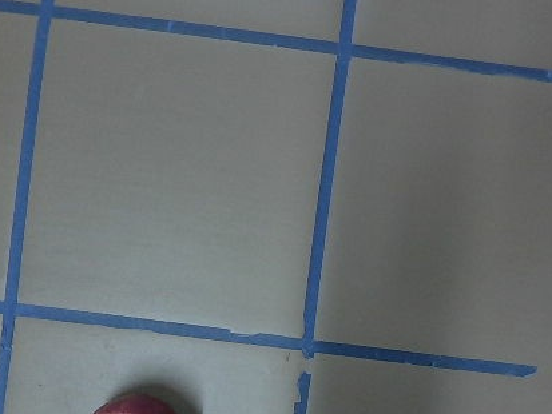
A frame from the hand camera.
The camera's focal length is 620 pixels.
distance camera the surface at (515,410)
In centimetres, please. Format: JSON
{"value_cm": 47.9}
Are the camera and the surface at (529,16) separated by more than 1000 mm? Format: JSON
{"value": false}
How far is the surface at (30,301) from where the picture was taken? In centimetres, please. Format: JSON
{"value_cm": 49.9}
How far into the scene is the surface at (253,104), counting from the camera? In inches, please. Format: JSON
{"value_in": 19.7}
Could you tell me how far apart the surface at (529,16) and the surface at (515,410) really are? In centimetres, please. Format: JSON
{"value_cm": 31.5}
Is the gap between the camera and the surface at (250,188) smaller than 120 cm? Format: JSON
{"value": true}
